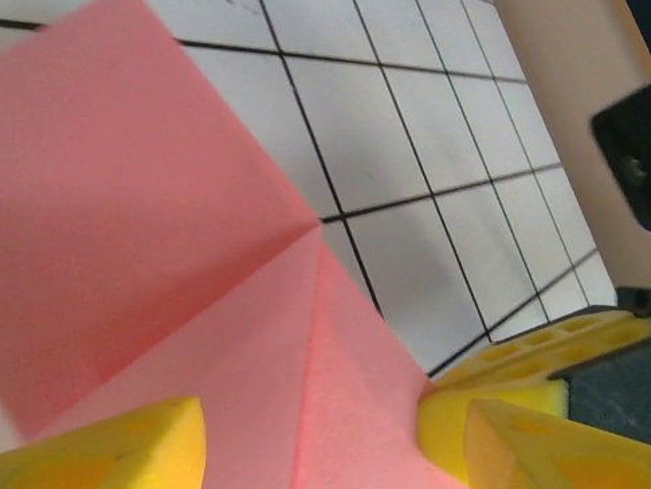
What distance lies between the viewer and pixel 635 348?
11.6cm

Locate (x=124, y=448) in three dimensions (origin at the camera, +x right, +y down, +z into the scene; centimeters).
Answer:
(-2.8, 2.8, 7.3)

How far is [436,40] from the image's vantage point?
0.45 metres

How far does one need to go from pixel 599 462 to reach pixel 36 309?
0.487 feet

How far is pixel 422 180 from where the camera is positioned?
1.194ft

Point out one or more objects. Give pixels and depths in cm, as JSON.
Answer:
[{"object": "creased paper", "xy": [141, 203], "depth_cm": 16.5}]

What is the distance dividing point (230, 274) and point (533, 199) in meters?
0.40

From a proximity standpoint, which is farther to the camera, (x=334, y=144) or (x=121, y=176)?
(x=334, y=144)

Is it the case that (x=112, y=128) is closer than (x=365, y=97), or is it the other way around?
(x=112, y=128)

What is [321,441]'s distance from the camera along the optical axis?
0.13 metres

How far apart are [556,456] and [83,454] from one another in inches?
2.51

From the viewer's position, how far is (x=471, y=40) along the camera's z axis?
0.51m

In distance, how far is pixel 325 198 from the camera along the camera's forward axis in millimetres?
288

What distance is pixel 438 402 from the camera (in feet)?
0.44

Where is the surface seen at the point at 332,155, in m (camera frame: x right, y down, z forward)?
(0.004, -0.051, 0.303)

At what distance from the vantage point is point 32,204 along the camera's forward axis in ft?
0.52

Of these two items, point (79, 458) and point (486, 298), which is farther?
point (486, 298)

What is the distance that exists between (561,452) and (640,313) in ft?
0.28
